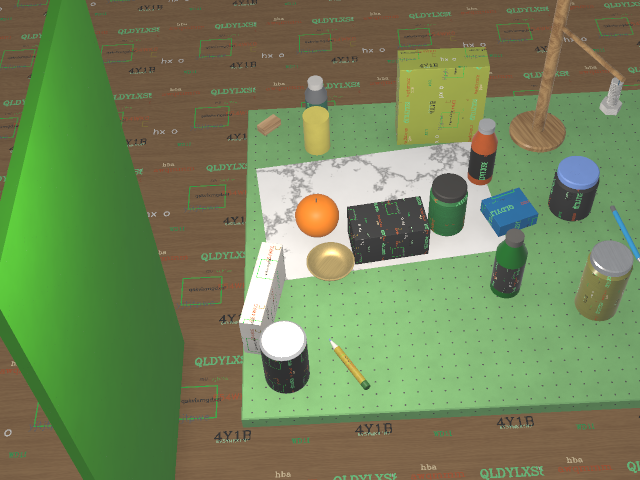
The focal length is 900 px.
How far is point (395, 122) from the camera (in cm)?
182.9
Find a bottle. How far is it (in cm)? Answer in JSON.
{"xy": [509, 265], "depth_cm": 149.5}
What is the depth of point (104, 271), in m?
1.72
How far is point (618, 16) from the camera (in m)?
3.44
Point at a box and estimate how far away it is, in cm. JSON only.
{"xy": [388, 230], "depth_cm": 158.1}
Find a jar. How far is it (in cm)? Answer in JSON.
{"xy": [447, 204], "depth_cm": 158.7}
